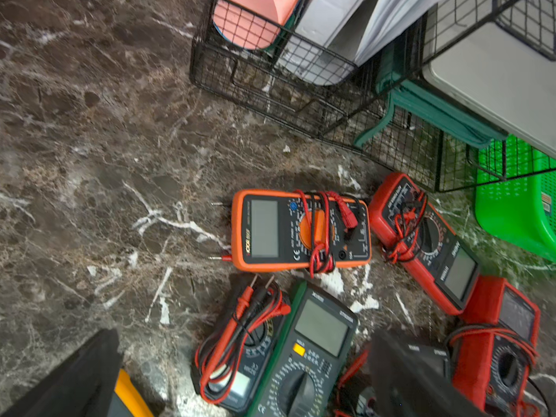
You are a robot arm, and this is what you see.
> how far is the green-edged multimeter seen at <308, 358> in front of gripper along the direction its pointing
about 11.9 cm
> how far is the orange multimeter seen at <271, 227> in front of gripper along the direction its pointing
about 17.6 cm
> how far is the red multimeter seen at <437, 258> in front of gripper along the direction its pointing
about 21.6 cm
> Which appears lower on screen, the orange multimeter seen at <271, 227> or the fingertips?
the fingertips
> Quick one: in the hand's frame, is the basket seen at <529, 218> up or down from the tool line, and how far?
down 9.2 cm
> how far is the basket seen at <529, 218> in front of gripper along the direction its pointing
about 22.9 cm
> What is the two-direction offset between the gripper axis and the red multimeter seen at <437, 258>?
right 25.9 cm, down 14.2 cm
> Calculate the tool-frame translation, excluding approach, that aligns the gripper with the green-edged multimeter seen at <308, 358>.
right 7.1 cm, down 19.1 cm
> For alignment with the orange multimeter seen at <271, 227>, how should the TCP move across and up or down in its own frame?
right 3.0 cm, down 6.9 cm
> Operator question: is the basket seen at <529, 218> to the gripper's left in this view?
no
